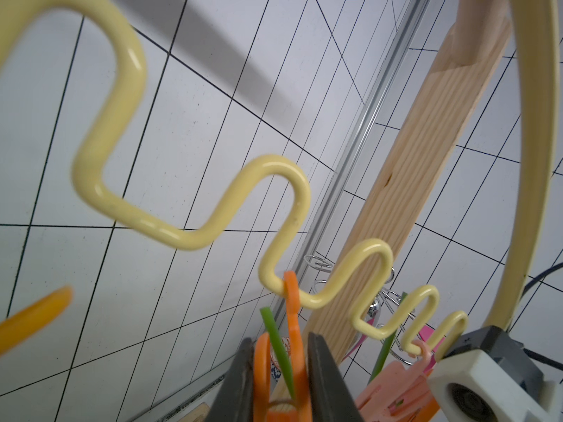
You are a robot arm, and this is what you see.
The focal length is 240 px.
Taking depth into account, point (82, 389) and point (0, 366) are 10 cm apart.
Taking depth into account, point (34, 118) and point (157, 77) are 9 cm apart.
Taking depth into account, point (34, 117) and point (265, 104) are 22 cm apart.
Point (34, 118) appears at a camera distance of 16 cm.
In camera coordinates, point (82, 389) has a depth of 27 cm.
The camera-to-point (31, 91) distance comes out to 15 cm.
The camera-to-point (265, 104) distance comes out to 31 cm.
